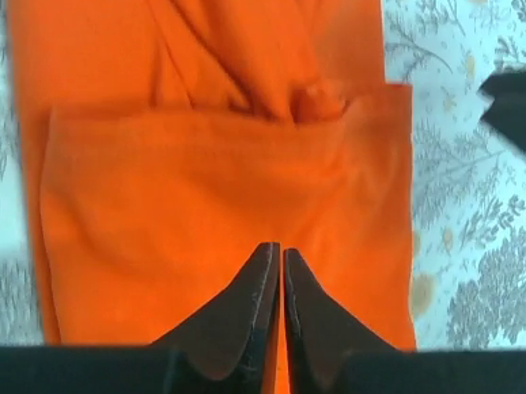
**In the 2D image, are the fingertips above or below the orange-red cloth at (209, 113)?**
Below.

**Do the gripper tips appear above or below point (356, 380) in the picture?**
Above.

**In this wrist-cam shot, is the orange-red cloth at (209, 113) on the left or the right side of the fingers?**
Left.

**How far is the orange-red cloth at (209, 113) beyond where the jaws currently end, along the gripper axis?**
Approximately 91 mm.

